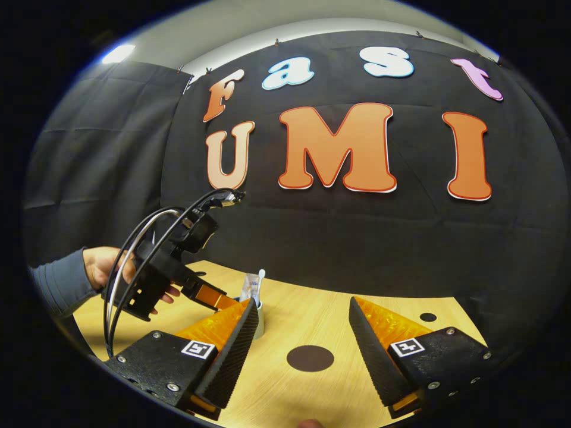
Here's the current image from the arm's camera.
[request] Please verify whether the lens is less than 50cm from the point at (266, 351).
[reply] yes
[request] Distance from camera: which is greater, the point at (286, 210) or the point at (441, 206)?
[reply] point at (286, 210)
[request] So how far is the point at (187, 185) from the point at (266, 351), in cm? Leave out the unit.
[reply] 80.2
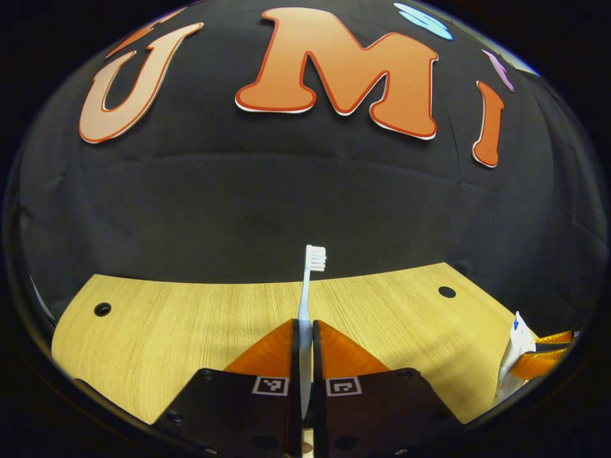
[request] Please verify whether the lens is less than 10cm from the point at (226, 361).
[reply] no
[request] Distance from camera: which is greater, the point at (436, 166) or the point at (277, 380)?
[reply] point at (436, 166)
[request] So how far is the point at (226, 361) from the point at (436, 166), in cm? Leave out the unit.
[reply] 59.9
